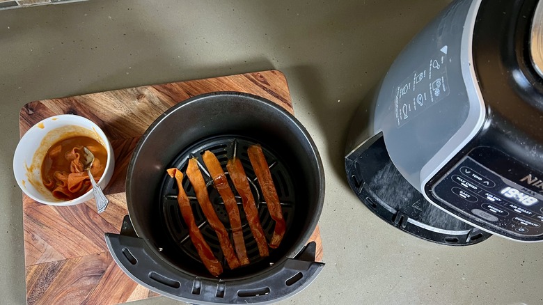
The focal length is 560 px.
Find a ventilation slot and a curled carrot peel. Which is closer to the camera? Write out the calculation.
Ventilation slot: pixel (253, 292), depth: about 56.6 cm
Curled carrot peel: pixel (228, 203), depth: about 71.2 cm
Comparison: 56.6 < 71.2
Answer: ventilation slot
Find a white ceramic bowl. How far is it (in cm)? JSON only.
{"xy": [40, 147], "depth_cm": 70.1}
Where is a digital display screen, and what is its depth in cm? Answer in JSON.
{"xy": [518, 196], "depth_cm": 50.0}
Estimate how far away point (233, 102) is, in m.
0.66
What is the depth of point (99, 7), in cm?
89.8
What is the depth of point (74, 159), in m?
0.70
